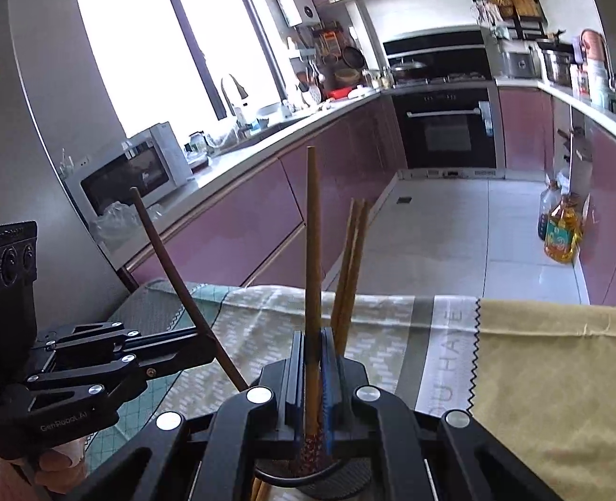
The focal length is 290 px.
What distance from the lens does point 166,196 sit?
918 mm

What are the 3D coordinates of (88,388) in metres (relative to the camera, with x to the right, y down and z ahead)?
(-0.097, 0.059, 0.089)

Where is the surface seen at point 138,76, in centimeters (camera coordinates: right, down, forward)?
(-91.2, -95.9, 116.0)

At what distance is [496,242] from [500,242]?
2.0 centimetres

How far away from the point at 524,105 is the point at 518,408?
86.17 inches

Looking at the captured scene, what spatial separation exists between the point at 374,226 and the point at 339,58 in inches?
66.19

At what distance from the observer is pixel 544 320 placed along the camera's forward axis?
0.725 feet

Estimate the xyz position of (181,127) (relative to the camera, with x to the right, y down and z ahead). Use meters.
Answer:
(-0.725, -0.722, 1.460)

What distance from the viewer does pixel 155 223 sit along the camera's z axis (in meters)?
0.716

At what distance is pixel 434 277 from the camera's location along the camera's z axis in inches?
53.00

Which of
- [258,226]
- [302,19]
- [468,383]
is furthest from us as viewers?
[302,19]

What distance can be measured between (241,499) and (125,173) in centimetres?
98.4

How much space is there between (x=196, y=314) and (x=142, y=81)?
1.648m

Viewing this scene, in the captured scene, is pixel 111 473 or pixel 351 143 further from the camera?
pixel 351 143

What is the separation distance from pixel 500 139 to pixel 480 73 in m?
0.600

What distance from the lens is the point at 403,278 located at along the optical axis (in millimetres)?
1419

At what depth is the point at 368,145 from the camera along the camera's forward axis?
1.871 m

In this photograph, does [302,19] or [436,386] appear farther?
[302,19]

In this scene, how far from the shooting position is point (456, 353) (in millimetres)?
242

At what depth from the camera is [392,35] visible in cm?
198.5

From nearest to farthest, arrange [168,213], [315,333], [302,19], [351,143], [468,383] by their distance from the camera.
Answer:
1. [315,333]
2. [468,383]
3. [168,213]
4. [351,143]
5. [302,19]

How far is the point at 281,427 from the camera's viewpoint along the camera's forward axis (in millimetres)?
68

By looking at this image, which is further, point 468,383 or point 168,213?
point 168,213
